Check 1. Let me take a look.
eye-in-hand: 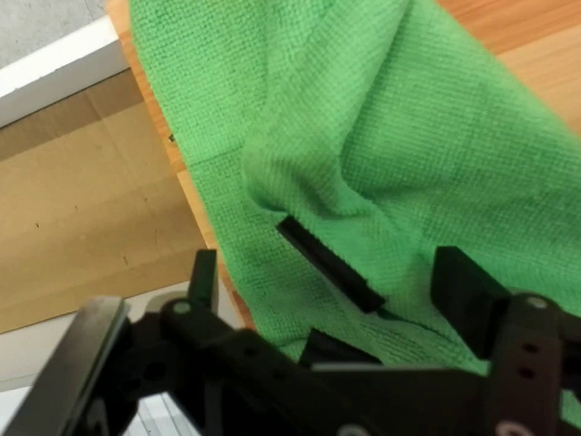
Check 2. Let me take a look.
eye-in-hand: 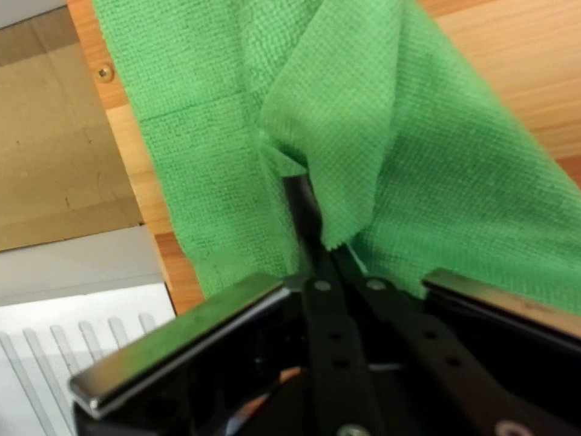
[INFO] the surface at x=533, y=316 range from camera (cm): 10.8
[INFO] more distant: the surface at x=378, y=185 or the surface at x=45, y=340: surface at x=45, y=340
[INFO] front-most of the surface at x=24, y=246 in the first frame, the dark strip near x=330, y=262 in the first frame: dark strip near x=330, y=262 in the first frame
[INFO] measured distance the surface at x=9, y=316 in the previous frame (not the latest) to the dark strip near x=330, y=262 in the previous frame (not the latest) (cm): 32.7
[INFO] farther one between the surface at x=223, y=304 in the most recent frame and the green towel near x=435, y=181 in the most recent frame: green towel near x=435, y=181 in the most recent frame
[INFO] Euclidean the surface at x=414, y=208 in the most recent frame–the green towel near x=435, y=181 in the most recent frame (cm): 1.2
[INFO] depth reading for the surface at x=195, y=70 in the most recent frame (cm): 16.6
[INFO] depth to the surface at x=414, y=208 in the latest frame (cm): 16.5
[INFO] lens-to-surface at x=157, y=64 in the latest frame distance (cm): 16.7
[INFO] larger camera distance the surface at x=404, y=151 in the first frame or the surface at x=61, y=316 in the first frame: surface at x=61, y=316 in the first frame
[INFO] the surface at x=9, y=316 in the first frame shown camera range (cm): 35.8
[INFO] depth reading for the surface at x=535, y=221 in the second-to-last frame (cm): 16.3
